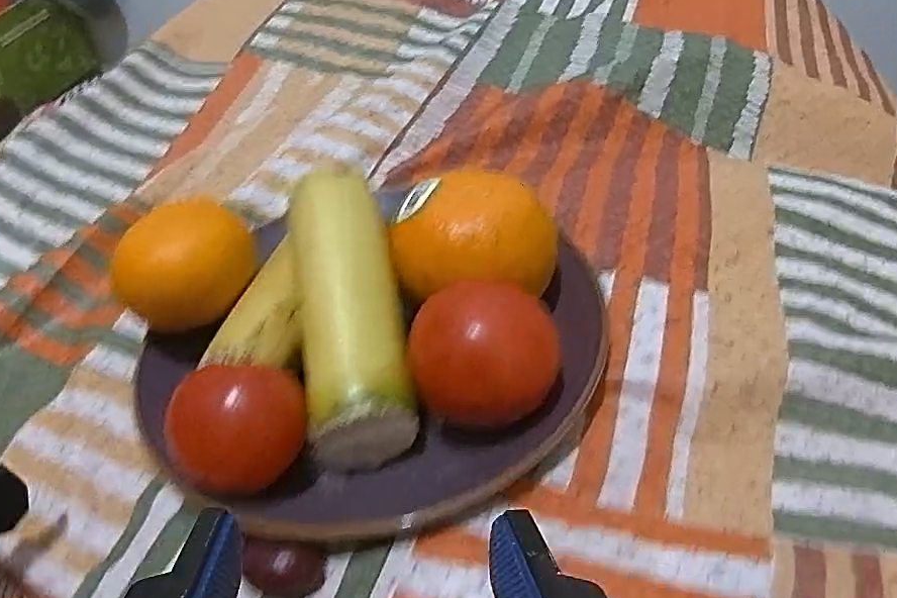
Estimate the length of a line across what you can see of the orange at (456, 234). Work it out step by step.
True size ≈ 6.3 cm
Edge pixels: (390, 237), (556, 230)
Apparent size = √((556 - 390)² + (237 - 230)²) = 166 px
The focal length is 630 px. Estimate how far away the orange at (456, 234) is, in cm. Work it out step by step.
Depth = focal length · true size / apparent size = 630 · 6.3 / 166 = 23.9 cm
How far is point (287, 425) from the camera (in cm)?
19.5
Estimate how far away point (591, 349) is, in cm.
21.2
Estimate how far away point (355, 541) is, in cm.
19.9
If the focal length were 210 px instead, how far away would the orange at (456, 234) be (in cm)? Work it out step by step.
Depth = focal length · true size / apparent size = 210 · 6.3 / 166 = 8.0 cm
